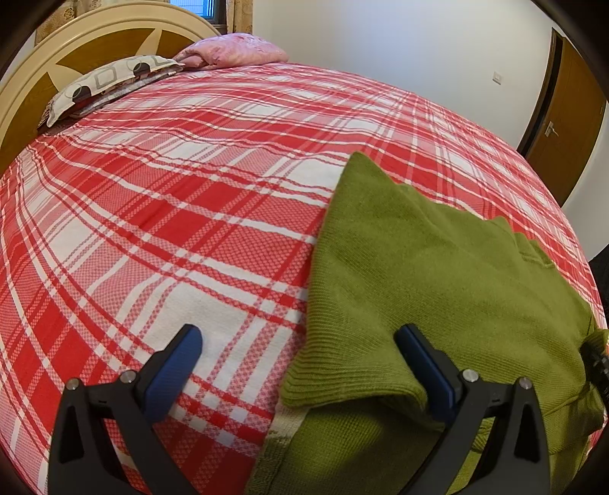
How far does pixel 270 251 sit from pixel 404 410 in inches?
4.40

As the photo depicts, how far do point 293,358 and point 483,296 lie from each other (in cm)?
12.1

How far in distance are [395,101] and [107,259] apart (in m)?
0.71

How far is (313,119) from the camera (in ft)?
0.97

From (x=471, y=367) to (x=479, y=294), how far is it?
4.9 cm

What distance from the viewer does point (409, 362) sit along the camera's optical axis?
8.4 cm

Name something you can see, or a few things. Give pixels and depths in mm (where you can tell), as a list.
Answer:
- green knit sweater (438,274): 115 mm
- wooden headboard (76,42)
- brown door (563,126)
- red plaid bed (190,213): 160 mm

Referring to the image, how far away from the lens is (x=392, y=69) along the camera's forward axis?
127.9cm

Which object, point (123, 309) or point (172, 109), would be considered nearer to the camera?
point (123, 309)

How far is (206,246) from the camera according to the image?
0.458ft

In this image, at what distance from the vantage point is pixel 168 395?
68 millimetres

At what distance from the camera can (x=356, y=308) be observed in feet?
0.32

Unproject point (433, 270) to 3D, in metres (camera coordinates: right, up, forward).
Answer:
(0.078, -0.007, 0.117)

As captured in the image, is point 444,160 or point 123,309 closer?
point 123,309

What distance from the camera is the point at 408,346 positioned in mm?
87

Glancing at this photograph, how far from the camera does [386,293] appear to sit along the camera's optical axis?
10.6 centimetres

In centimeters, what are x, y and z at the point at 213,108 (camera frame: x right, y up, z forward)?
(-14.2, 25.4, 31.4)

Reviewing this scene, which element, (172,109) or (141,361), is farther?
(172,109)
